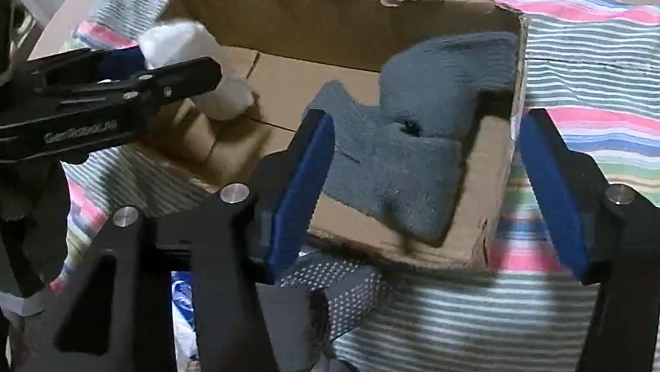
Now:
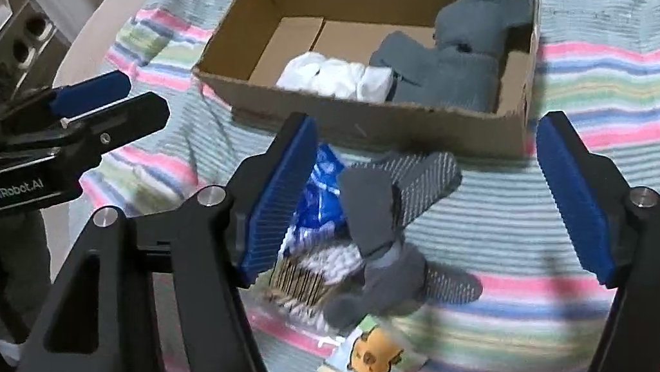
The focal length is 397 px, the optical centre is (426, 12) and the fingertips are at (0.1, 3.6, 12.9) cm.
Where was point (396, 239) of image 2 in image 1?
[320, 358]
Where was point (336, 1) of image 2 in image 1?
[269, 31]
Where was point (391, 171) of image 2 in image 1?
[314, 278]
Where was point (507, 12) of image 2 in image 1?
[478, 70]
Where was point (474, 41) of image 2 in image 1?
[427, 119]
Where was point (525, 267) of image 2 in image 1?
out of view
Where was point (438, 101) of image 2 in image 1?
[376, 202]
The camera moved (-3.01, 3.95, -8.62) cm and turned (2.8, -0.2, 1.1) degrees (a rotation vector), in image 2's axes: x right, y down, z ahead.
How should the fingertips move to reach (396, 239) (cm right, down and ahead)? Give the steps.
In image 1: (320, 358)
Lens distortion: too large to triangulate
Depth by eye ≈ 19.8 cm
Right of the camera ≈ -1.7 cm
Down from the camera ≈ 12.8 cm
From the fingertips = (right, down, depth) - fingertips = (-1.7, 12.8, 19.8) - (0.1, 3.6, 12.9) = (-1.8, 9.2, 6.9) cm
Would the fingertips close on that exact spot? no
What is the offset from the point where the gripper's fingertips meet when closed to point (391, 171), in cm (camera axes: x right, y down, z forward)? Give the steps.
In image 1: (314, 278)
Lens distortion: too large to triangulate
Depth by eye ≈ 24.8 cm
Right of the camera ≈ -2.3 cm
Down from the camera ≈ 10.5 cm
From the fingertips = (right, down, depth) - fingertips = (-2.3, 10.5, 24.8) - (0.1, 3.6, 12.9) = (-2.4, 6.9, 11.9) cm
Would the fingertips close on that exact spot? no
